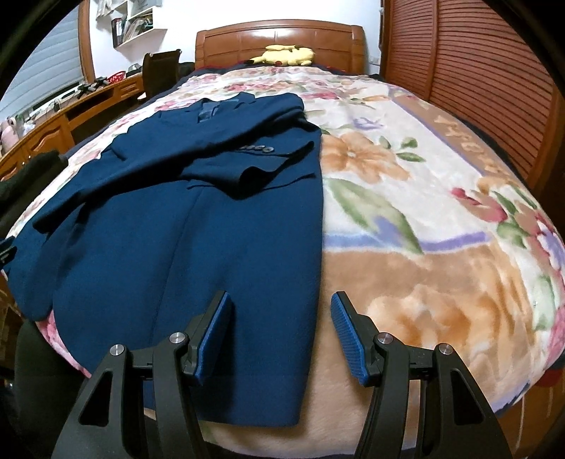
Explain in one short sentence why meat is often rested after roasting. Resting helps the meat hold on to its juices when it is sliced.
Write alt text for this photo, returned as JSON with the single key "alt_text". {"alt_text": "A dark blue garment spread out on a bed with a floral cover and a wooden headboard, with black and blue gripper fingers in the foreground."}
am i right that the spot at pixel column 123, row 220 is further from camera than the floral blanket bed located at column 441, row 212 no
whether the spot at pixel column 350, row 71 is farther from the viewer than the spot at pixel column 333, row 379 yes
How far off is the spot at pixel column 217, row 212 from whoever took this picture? 16.6 centimetres
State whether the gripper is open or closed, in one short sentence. The gripper is open.
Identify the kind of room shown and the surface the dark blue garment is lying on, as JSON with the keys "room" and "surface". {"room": "bedroom", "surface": "bed with a floral cover"}
